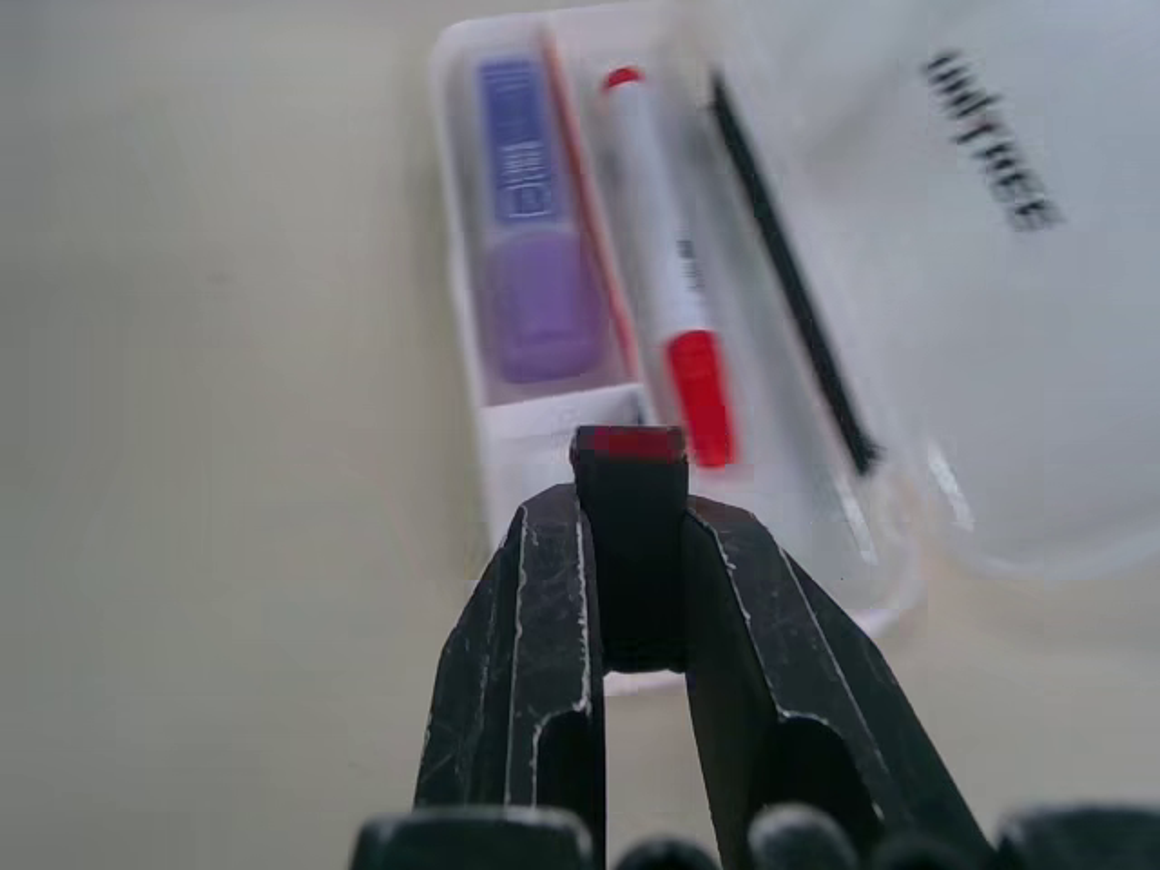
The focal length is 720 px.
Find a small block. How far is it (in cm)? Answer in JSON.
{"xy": [633, 526], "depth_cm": 8.5}
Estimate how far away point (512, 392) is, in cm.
17.2
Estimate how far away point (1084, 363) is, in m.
0.14
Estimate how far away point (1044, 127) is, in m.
0.15
